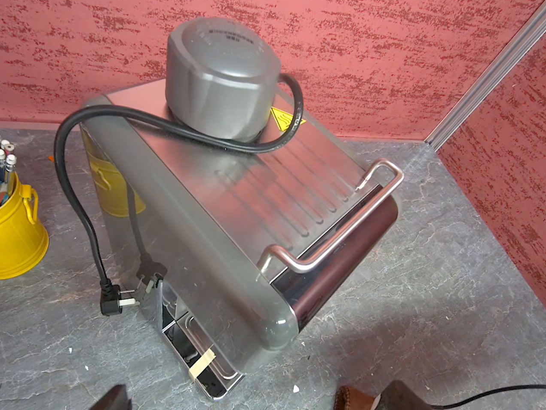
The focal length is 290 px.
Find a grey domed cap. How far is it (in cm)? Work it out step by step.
Pixel: (219, 78)
Endpoints: (166, 69), (278, 87)
Size in the image = √((278 - 166)² + (87 - 69)²) = 113 px
Actual size ≈ 7.1 cm
Depth = focal length × actual size / size in the image = 290 × 7.1 / 113 = 18.2 cm
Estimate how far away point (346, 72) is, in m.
0.61
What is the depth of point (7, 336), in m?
0.34
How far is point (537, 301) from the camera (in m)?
0.61
